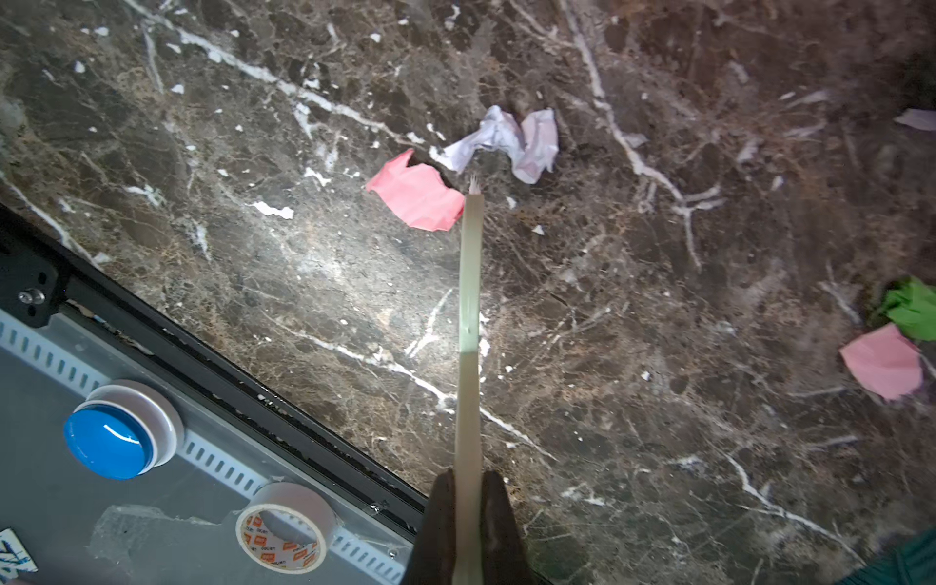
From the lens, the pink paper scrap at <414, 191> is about nine inches away.
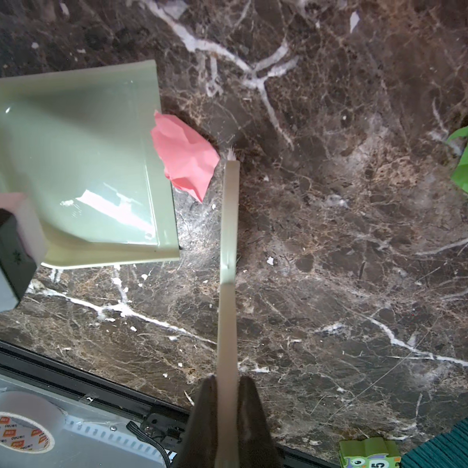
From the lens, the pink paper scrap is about seven inches away.
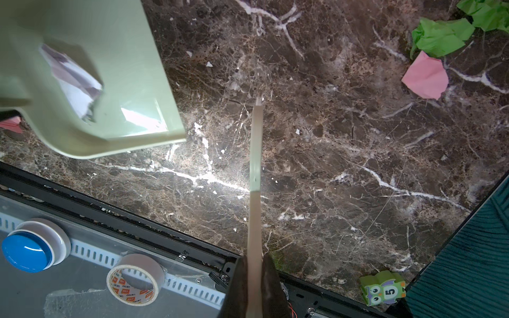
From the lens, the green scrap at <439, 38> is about eight inches away.
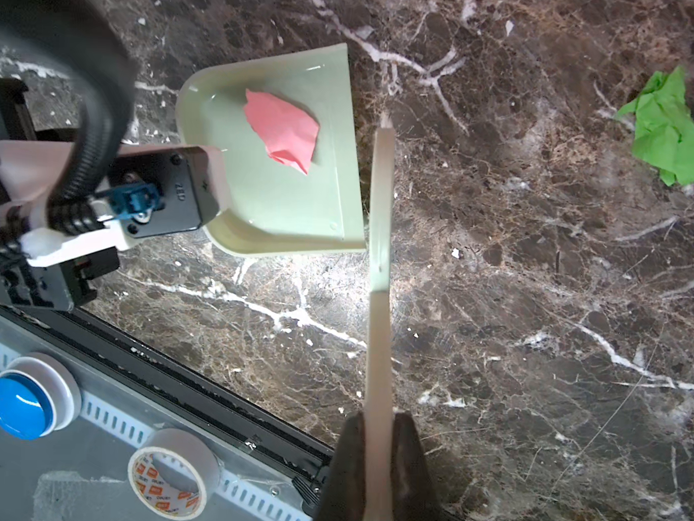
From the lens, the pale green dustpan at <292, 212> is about eleven inches away.
